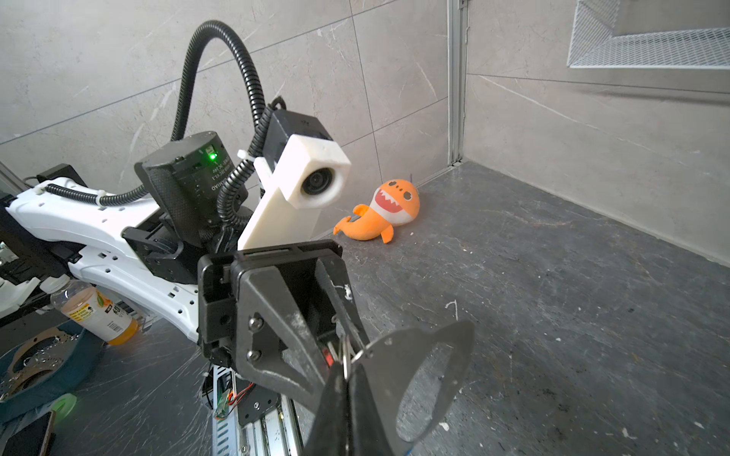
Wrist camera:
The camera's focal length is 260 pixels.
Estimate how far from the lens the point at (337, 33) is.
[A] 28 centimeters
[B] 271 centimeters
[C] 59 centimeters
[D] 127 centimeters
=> [C] 59 centimeters
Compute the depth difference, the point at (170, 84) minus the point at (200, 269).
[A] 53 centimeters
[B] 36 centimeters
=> [B] 36 centimeters
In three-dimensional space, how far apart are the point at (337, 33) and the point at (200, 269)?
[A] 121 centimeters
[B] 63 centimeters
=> [B] 63 centimeters
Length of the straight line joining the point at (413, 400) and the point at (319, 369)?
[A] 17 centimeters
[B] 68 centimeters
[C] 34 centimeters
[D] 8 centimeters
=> [C] 34 centimeters
